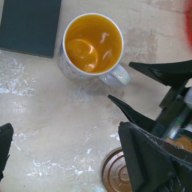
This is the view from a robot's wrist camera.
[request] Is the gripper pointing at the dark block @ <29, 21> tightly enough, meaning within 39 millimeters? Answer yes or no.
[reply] No
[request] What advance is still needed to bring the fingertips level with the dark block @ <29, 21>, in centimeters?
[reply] Approximately 23.7 centimeters
